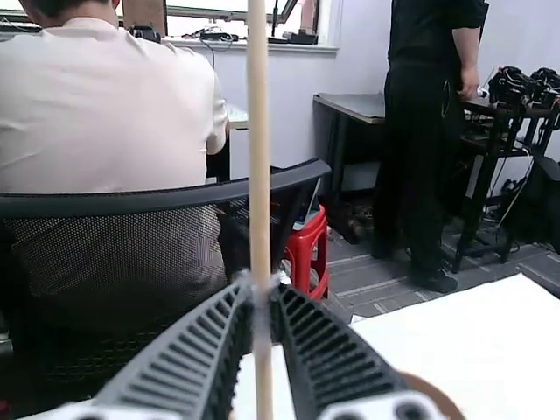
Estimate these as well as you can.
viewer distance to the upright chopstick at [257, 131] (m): 0.11
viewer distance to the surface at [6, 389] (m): 0.61
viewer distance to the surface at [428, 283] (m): 1.77
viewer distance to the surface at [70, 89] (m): 0.55
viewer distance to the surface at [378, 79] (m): 2.44
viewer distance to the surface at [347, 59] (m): 2.31
